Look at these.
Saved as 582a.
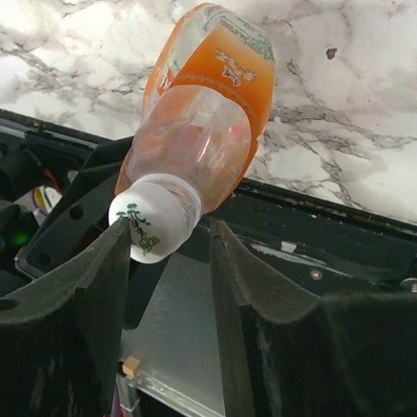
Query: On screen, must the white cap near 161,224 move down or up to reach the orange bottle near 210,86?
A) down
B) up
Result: B
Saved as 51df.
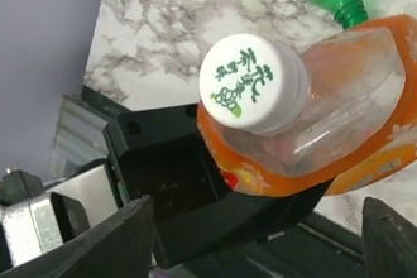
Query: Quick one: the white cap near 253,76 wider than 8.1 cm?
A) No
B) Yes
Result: A
